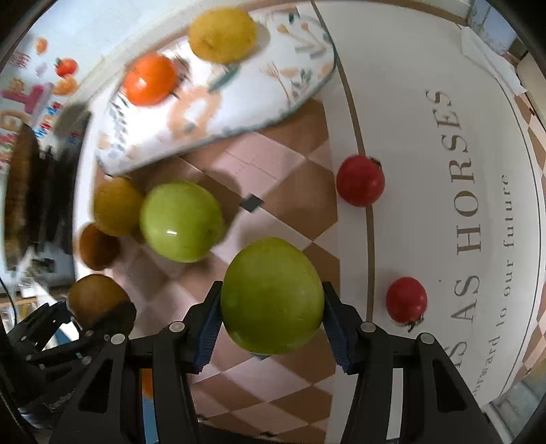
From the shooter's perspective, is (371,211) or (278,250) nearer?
(278,250)

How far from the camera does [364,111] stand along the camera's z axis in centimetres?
13.3

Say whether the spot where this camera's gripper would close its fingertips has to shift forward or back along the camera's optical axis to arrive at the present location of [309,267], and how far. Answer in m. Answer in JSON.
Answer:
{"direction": "back", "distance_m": 0.032}

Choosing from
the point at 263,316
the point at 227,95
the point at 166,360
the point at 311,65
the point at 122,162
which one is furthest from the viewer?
the point at 122,162

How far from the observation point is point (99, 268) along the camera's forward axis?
0.17 m

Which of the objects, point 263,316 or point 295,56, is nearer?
point 263,316

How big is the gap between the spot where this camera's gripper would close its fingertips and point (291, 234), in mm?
42

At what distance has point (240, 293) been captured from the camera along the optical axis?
0.296 feet

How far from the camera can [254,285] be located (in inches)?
3.51

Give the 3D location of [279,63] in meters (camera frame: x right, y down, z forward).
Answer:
(0.007, -0.149, 0.142)

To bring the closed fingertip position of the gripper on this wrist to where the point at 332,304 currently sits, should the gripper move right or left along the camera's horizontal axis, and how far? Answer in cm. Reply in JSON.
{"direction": "right", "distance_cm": 2.7}

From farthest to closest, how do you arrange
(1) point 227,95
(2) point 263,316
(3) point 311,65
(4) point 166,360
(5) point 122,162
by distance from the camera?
(5) point 122,162
(1) point 227,95
(3) point 311,65
(2) point 263,316
(4) point 166,360

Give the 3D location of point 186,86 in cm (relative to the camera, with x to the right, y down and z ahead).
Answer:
(-8.9, -15.2, 16.9)

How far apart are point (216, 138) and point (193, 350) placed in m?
0.13

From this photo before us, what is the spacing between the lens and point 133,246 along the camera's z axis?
0.19 meters

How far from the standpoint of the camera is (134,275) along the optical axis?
7.58 inches

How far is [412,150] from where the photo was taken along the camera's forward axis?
0.406 feet

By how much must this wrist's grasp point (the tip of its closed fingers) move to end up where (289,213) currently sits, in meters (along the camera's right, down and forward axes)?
(0.011, -0.050, 0.020)

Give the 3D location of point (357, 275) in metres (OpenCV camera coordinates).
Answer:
(0.060, 0.030, 0.136)

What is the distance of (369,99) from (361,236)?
0.11 meters

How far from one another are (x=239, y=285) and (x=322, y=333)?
0.09m

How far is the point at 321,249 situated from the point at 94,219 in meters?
0.20

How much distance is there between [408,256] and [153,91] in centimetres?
26.3

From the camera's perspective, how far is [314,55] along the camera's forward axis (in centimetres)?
12.5

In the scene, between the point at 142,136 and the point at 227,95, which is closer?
the point at 227,95

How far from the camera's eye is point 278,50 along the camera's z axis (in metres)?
0.14

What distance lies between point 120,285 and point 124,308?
11.2cm
